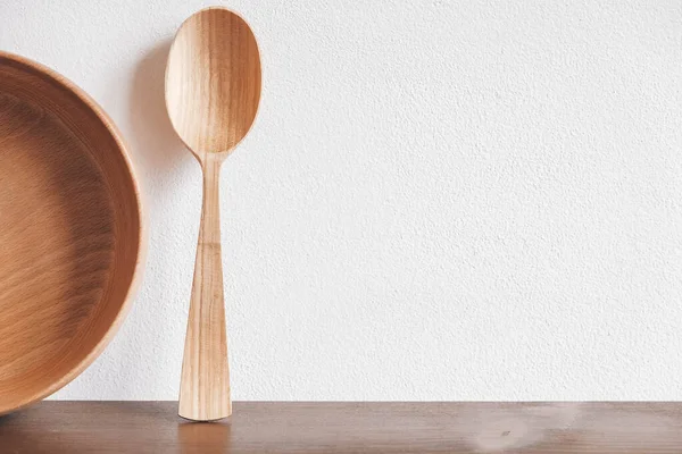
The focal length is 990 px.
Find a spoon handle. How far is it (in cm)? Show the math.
Pixel: (206, 317)
Edge pixels: (204, 419), (210, 160)
Span in the image = sqrt((210 - 204)^2 + (419 - 160)^2) = 259 px
Physical span ≈ 17.0 cm
Depth = focal length * physical span / span in the image = 990 * 17.0 / 259 = 65.0 cm
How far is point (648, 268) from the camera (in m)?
0.70
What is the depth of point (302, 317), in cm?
70.0
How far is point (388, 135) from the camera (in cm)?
70.4
